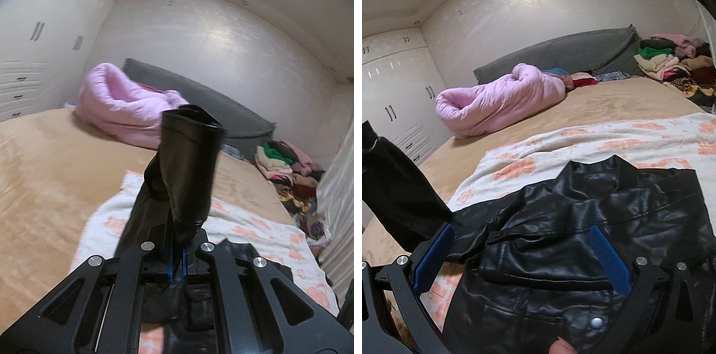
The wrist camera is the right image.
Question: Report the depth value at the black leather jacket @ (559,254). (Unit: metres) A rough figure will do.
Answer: approximately 0.24 metres

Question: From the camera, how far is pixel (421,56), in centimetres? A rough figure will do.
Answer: approximately 162 centimetres

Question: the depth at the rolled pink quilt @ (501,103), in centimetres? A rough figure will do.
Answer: approximately 89 centimetres

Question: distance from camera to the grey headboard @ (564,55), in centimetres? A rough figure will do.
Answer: approximately 150 centimetres

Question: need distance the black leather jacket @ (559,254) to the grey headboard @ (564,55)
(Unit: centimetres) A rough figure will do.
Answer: approximately 197 centimetres

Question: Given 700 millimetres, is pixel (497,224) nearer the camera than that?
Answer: yes

